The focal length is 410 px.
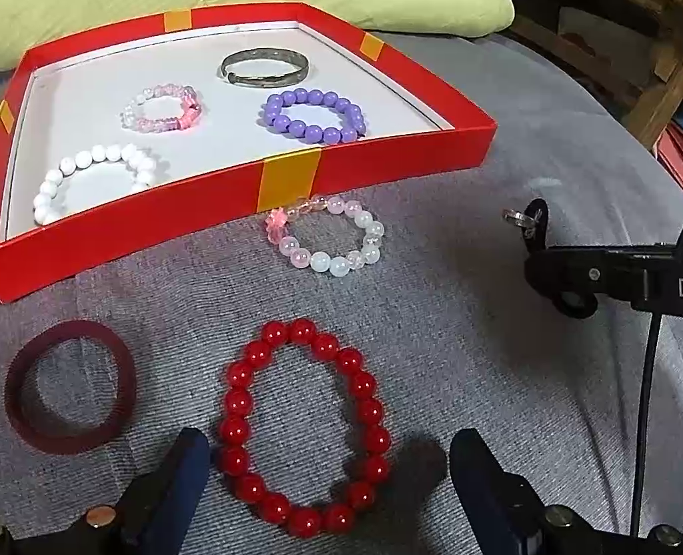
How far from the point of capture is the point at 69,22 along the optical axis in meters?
0.26

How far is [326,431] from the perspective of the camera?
0.399 ft

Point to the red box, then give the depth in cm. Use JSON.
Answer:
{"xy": [221, 211], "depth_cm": 16.4}

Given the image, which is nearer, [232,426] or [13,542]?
[13,542]

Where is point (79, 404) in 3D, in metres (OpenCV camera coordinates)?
(-0.086, 0.039, 0.110)

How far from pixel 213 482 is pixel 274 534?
2.4cm

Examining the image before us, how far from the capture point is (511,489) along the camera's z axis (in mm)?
79

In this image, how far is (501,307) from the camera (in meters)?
0.17

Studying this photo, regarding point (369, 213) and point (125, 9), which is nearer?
point (369, 213)

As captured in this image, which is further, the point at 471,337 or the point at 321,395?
the point at 471,337

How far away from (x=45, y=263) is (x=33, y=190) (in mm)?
69

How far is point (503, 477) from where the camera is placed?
8.4cm

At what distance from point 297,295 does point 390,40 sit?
0.37 meters

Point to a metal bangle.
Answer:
(264,66)

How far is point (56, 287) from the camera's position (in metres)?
0.14

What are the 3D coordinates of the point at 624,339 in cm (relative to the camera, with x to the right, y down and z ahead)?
(14.8, 2.7, 17.4)

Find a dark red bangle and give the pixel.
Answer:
(71,386)

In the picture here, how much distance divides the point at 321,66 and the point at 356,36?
0.05 meters

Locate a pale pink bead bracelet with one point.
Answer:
(331, 236)

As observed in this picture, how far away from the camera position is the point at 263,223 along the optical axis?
0.571ft

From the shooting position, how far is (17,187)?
0.16 metres
